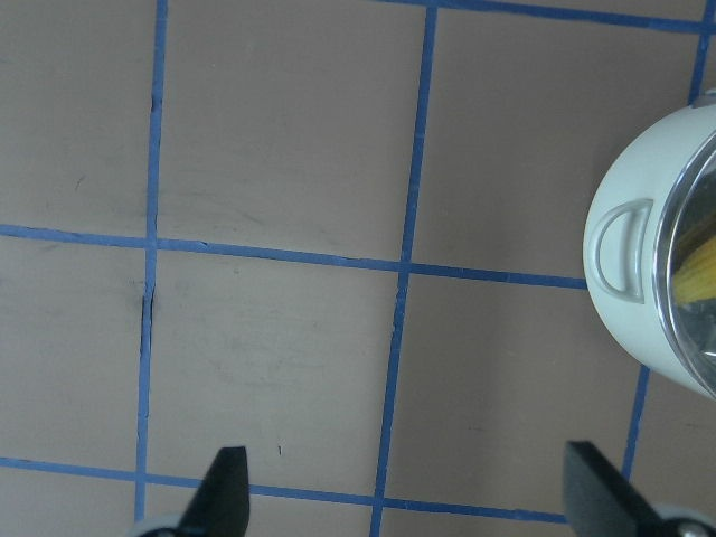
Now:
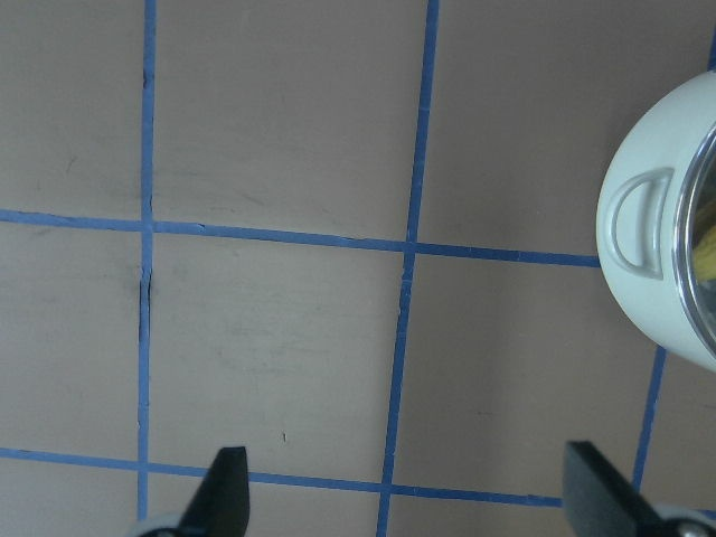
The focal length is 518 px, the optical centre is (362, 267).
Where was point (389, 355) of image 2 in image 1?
[383, 371]
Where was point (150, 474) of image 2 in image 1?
[148, 485]
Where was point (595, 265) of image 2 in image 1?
[582, 287]
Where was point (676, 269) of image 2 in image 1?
[656, 293]
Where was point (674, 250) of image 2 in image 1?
[654, 275]
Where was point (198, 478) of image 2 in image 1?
[196, 486]
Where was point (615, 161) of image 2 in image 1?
[600, 189]
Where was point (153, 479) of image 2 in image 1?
[151, 489]
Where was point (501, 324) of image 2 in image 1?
[491, 343]
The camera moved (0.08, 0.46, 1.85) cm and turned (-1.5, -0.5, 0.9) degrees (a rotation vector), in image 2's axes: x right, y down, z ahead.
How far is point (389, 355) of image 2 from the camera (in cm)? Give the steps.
Match in image 1: (383, 371)
Lens distortion: small
Without the rotation = (383, 371) rotated by (1.5, 0.5, -0.9) degrees = (389, 357)
Shift in y = 357 - 355 = 2 px, too small to triangulate
Depth by eye ≈ 48.4 cm
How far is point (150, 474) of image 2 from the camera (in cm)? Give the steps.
Match in image 1: (148, 485)
Lens distortion: small
Without the rotation = (148, 485) rotated by (1.5, 0.5, -0.9) degrees = (159, 472)
Shift in x = 159 - 150 = 9 px, too small to triangulate
Depth by eye ≈ 51.0 cm
